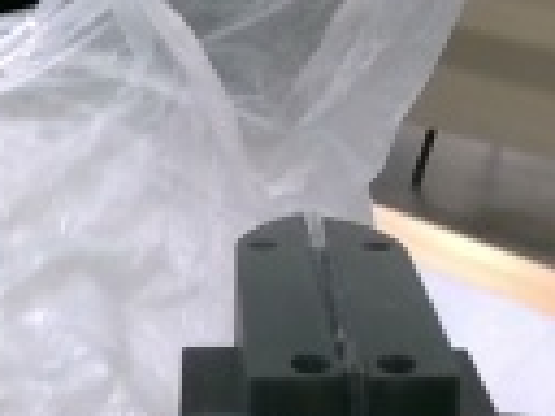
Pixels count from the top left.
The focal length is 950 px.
Could you tell me how far apart pixel 331,405 and pixel 492,305 really are?
Answer: 46.4cm
Could you tell me how far apart pixel 188,374 and pixel 444,106 really are?
Answer: 171.0cm
Could you tell me how far apart pixel 266,110 and pixel 522,331 really are?
Answer: 37.3cm
